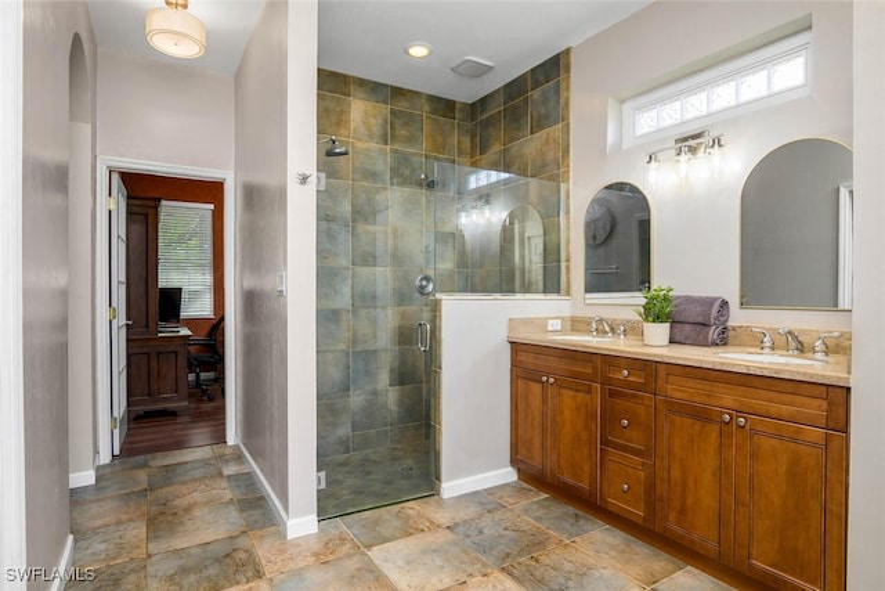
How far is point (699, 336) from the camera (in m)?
2.547
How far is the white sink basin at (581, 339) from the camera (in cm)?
298.2
